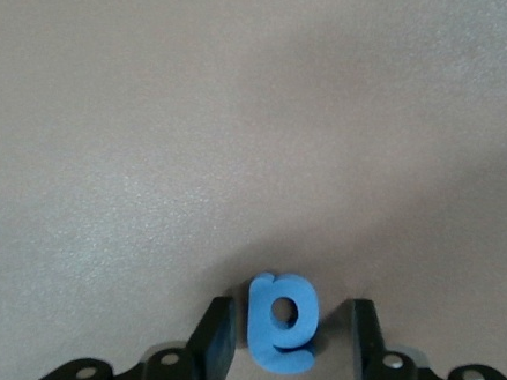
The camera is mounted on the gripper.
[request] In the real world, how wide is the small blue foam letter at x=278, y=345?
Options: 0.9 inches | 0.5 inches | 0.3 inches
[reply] 0.9 inches
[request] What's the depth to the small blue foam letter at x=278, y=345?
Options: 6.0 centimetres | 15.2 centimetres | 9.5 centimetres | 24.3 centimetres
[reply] 15.2 centimetres
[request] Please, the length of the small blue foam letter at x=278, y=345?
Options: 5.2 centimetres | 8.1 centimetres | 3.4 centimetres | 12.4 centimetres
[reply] 3.4 centimetres
